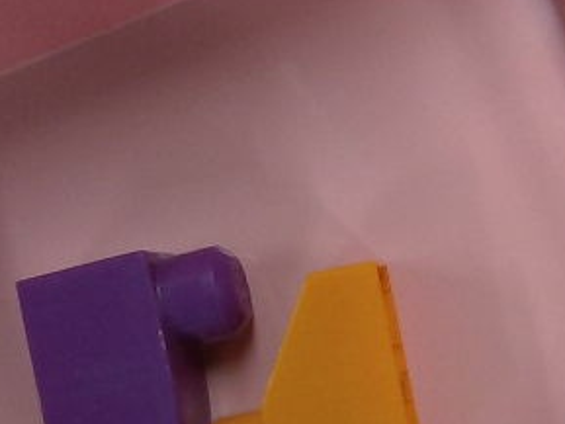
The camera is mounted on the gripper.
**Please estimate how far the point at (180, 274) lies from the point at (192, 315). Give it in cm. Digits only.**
1.2

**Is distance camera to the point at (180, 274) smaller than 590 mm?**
Yes

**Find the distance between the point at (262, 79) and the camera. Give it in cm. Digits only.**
28.0

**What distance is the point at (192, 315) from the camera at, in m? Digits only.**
0.247

